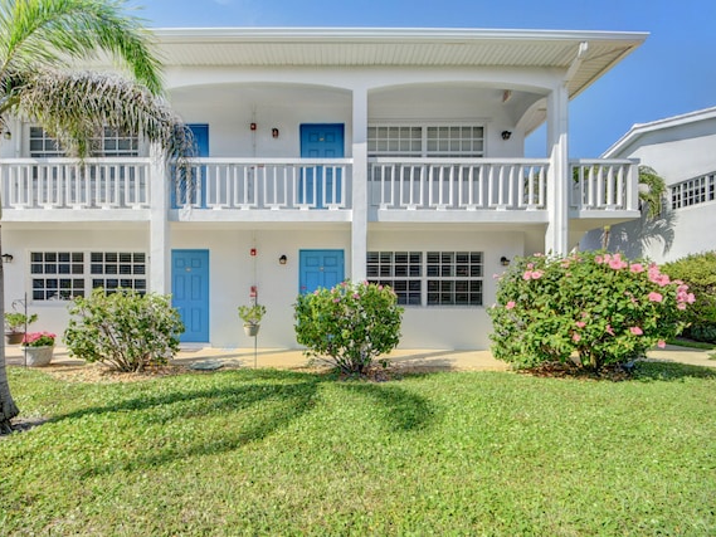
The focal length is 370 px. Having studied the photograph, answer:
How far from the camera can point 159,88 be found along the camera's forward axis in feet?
17.0

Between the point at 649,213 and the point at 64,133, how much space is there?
17915 millimetres

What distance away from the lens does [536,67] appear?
768 centimetres

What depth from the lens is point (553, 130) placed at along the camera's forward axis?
7.79 metres

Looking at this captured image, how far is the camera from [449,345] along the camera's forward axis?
883 cm

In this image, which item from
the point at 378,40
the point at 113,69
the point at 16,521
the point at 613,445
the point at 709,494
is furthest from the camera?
the point at 378,40

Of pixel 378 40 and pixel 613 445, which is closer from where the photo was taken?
pixel 613 445

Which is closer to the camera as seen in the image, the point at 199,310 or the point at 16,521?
the point at 16,521

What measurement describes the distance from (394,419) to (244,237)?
5.96m

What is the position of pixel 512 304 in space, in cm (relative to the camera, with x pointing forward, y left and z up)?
(659, -272, -65)

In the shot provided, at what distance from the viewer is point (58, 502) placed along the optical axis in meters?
2.86

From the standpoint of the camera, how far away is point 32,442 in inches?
148

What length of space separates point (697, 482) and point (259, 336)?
7.58 meters

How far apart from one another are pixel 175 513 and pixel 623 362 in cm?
704

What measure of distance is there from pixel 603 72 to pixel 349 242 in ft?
21.5

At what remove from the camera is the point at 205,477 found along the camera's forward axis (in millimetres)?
3232

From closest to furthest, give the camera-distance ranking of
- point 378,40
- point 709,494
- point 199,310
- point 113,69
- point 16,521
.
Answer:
1. point 16,521
2. point 709,494
3. point 113,69
4. point 378,40
5. point 199,310

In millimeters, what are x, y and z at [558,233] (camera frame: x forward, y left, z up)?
(7629, -4054, 714)

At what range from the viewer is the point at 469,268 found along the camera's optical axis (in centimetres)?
911

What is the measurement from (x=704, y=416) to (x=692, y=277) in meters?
7.05

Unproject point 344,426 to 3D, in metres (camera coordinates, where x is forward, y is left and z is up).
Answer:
(4.23, 0.17, -1.84)

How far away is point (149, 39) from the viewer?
5.62m

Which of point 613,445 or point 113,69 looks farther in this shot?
point 113,69
